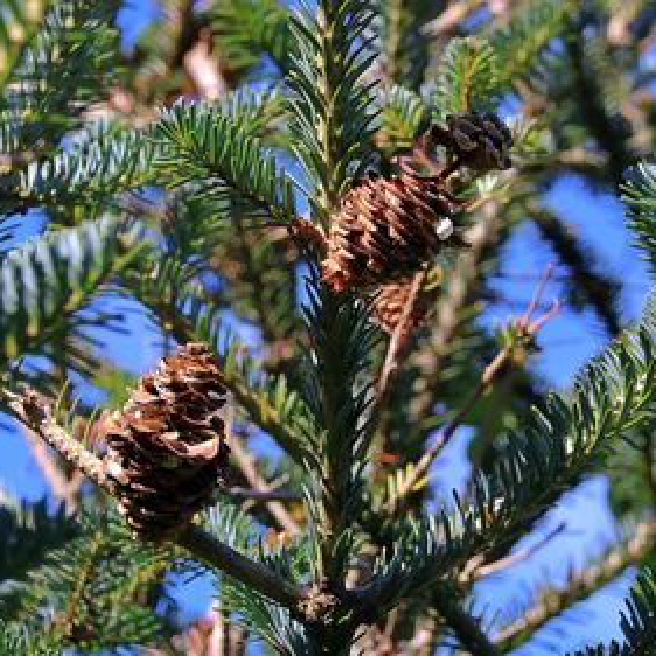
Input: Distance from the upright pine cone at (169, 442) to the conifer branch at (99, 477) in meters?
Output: ~0.026 metres
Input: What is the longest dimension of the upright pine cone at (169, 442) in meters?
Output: About 0.058 metres.
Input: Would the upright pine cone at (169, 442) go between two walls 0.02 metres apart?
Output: no
